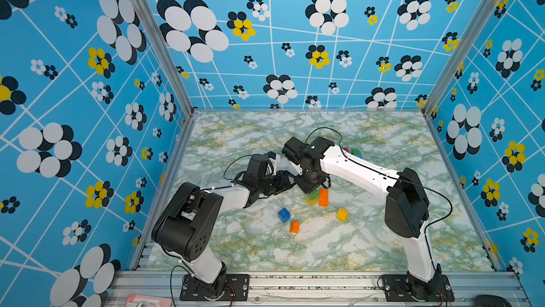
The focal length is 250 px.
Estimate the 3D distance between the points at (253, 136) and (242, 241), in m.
0.452
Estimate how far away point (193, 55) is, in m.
1.036
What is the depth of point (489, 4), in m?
0.842
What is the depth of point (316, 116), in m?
1.207
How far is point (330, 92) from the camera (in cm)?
120.7
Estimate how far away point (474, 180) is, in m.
0.948
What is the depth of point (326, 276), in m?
0.784
